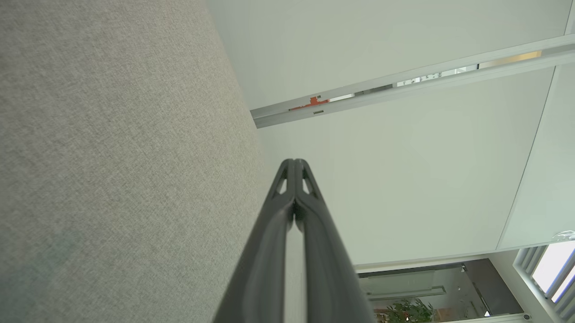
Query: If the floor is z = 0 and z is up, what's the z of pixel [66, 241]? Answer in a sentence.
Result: Measured up from the floor, pixel [66, 241] is at 0.000 meters.
